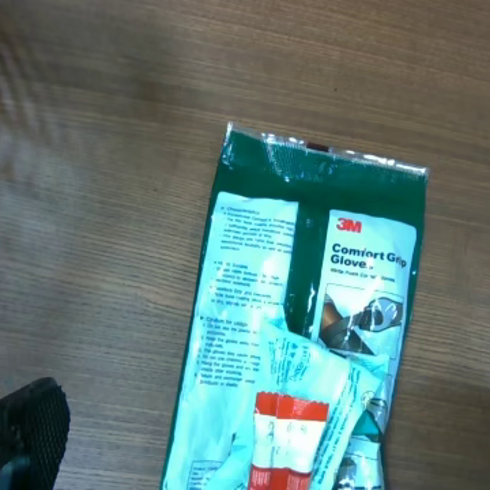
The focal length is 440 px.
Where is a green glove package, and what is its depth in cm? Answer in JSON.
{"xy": [306, 281], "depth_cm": 26.7}
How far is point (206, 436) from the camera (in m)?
0.245
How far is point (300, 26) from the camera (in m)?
0.311
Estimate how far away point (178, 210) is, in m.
0.277
